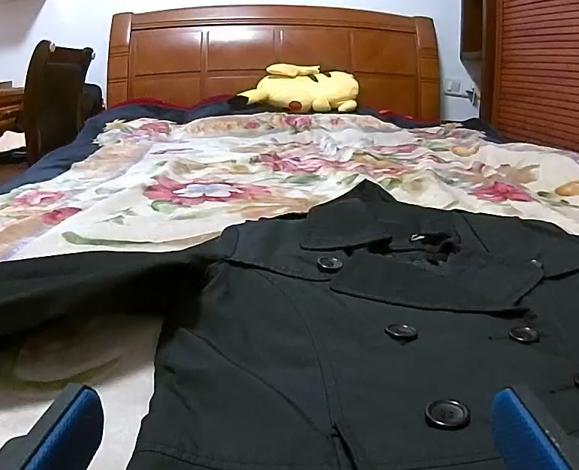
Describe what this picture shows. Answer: A black coat lies on a bed with a floral cover, with a yellow plush toy near the wooden headboard and a blue gripper finger at each lower corner.
Please report the distance between the lens and the spot at pixel (67, 306). I need it in feet. Answer: 0.8 feet
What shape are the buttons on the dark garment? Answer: Round, like small discs
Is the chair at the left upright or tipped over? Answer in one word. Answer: Upright
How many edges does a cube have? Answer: Twelve edges
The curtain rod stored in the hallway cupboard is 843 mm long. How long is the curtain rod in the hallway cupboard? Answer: The curtain rod is 843 mm long.
